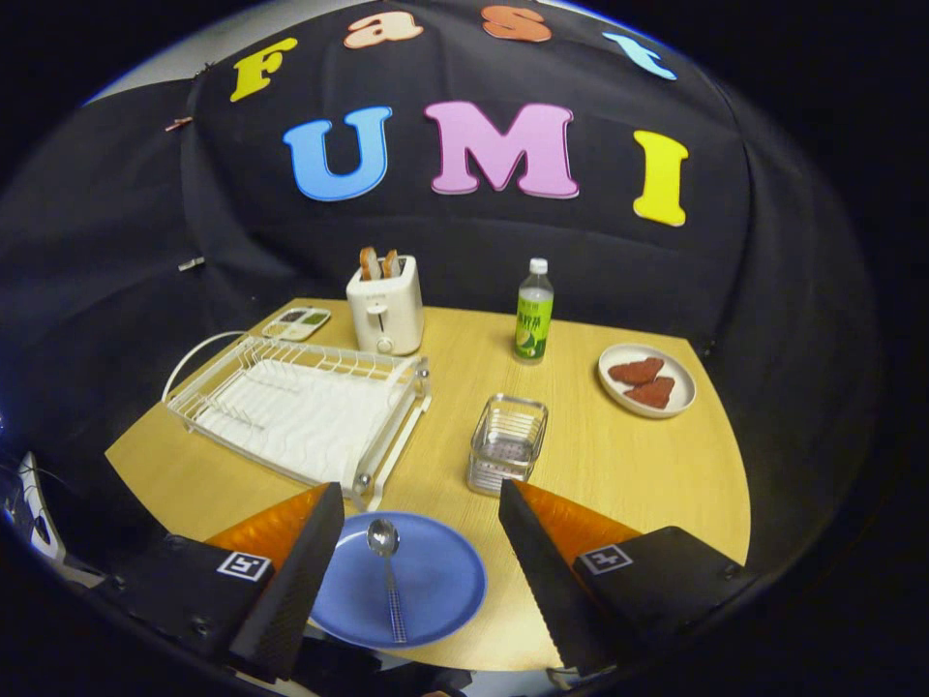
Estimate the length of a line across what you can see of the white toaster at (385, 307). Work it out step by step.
Physical size ≈ 12.7 cm
Edge pixels: (351, 313), (421, 302)
Apparent size = √((421 - 351)² + (313 - 302)²) = 71 px
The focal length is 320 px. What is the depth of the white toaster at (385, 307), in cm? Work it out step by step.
Distance = focal length · physical size / apparent size = 320 · 12.7 / 71 = 57.2 cm
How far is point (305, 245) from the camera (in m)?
0.837
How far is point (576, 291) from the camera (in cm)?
72.8
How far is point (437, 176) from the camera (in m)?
0.631
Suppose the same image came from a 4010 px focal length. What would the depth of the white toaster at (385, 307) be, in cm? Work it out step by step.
Distance = focal length · physical size / apparent size = 4010 · 12.7 / 71 = 717.3 cm
